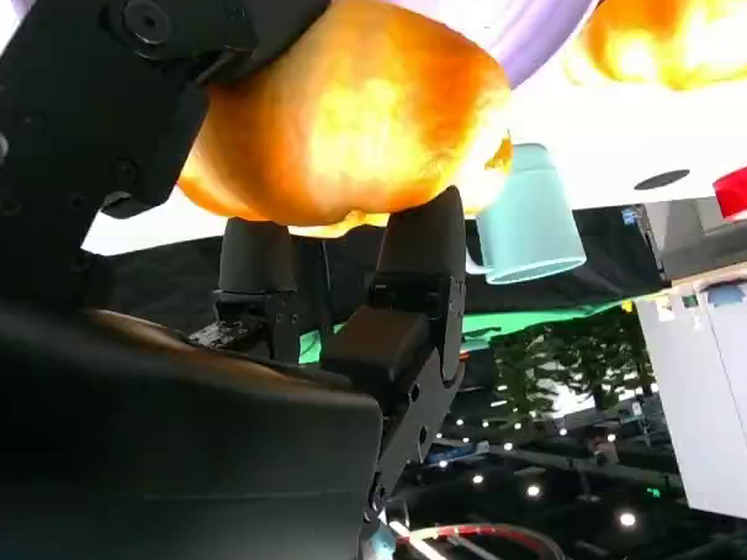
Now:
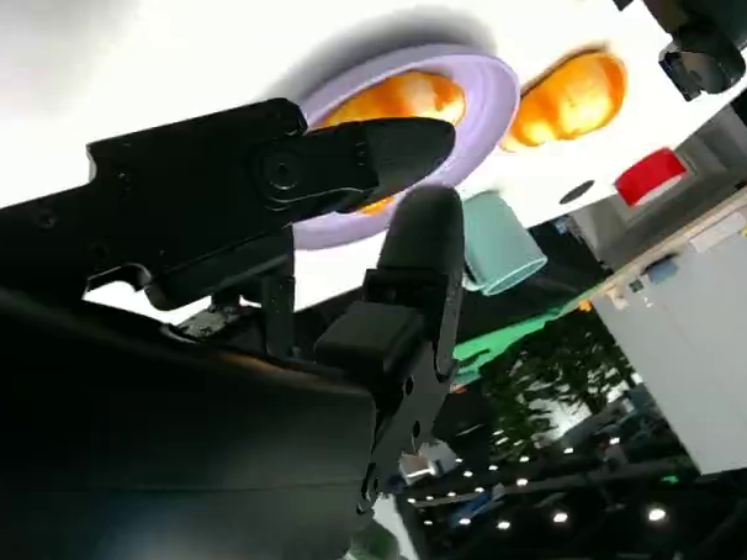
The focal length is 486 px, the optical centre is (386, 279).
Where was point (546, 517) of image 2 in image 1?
[520, 485]
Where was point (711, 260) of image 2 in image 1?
out of view
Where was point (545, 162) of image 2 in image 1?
[630, 123]
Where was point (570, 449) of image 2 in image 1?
[564, 431]
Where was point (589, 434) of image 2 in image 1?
[589, 424]
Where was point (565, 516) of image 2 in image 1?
[538, 490]
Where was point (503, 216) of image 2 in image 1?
[546, 187]
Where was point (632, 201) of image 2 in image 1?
[731, 212]
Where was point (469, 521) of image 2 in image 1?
[446, 464]
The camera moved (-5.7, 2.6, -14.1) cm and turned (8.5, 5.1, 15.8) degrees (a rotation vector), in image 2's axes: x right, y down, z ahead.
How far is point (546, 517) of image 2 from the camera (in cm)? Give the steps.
In image 1: (520, 485)
Lens distortion: small
Corrected for the turn = (520, 485) rotated by (-8.5, -5.1, -15.8) degrees = (546, 527)
Parallax in y = 527 - 517 = 10 px
Pixels from centre = 527 - 279 = 248 px
Depth = (focal length * move down - pixels from centre * move ahead) / parallax = (486 * 2.6 - 248 * (-14.1)) / 10 = (1263.6 - (-3496.8)) / 10 = 4760.4 / 10 = 476.0 cm
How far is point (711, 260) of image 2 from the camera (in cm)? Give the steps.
In image 1: out of view, so can't triangulate
Estimated depth: about 199.2 cm
